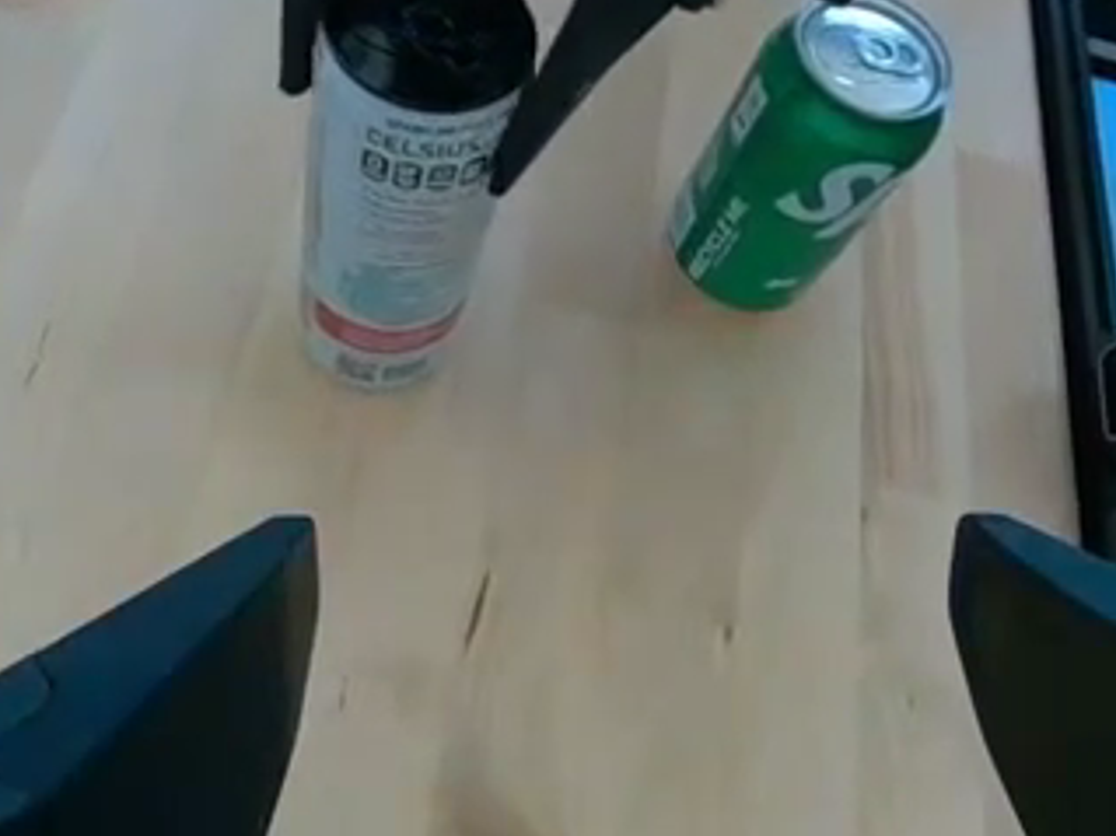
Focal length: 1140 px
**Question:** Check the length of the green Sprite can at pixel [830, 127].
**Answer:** 5 inches

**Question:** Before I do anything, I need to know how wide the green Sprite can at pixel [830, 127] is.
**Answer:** 2 inches

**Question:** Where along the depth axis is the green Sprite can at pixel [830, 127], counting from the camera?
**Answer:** 14 inches

